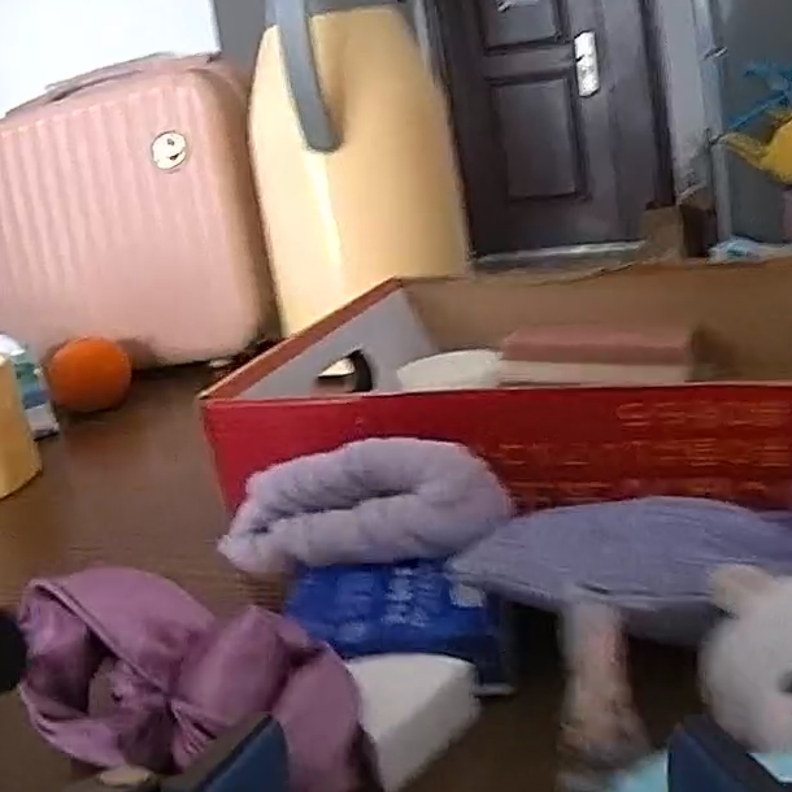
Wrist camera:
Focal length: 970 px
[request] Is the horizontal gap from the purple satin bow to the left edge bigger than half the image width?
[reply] no
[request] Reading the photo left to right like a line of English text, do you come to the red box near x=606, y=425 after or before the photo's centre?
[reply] after
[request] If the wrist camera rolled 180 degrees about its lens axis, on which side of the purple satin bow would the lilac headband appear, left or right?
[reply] left
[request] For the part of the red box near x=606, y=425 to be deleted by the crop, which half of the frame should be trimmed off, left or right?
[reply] right
